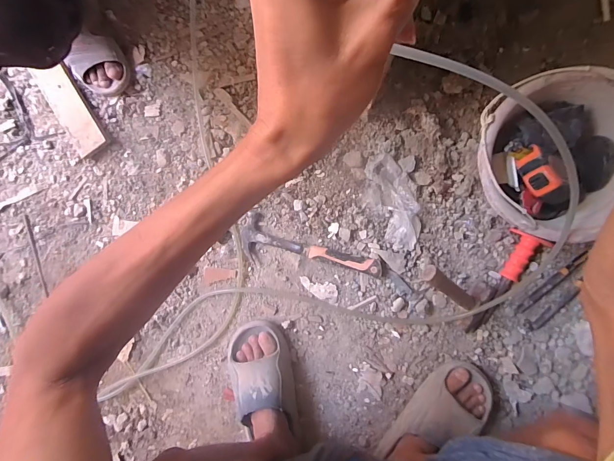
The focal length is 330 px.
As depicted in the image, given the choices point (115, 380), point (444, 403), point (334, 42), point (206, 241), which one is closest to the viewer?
point (334, 42)

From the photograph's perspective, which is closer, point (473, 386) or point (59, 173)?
point (473, 386)

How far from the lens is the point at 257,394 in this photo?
62.1cm

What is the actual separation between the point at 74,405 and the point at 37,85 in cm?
81.1

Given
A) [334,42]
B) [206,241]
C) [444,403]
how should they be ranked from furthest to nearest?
[444,403] → [206,241] → [334,42]

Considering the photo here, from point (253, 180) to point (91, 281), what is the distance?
15.3 centimetres

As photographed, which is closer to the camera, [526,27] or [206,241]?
[206,241]

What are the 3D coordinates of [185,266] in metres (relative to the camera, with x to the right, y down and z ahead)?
(-0.093, 0.027, 0.253)

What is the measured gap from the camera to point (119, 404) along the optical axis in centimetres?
72.7

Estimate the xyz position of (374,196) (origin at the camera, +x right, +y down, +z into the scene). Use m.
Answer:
(0.138, -0.068, 0.669)

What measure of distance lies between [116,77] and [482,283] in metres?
0.877

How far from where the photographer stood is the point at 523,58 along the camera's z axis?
646mm

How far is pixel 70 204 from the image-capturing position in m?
0.753

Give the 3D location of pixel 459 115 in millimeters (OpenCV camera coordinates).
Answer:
(301, -226, 652)

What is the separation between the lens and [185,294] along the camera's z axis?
730 millimetres

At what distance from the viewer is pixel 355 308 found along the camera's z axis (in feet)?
2.266

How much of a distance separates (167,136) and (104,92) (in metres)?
0.167

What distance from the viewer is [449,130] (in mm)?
655

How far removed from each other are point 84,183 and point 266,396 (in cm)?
61.5

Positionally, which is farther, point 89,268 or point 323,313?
point 323,313

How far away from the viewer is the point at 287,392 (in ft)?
2.234

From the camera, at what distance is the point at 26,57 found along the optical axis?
38.4cm

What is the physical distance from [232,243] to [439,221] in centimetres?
43.3
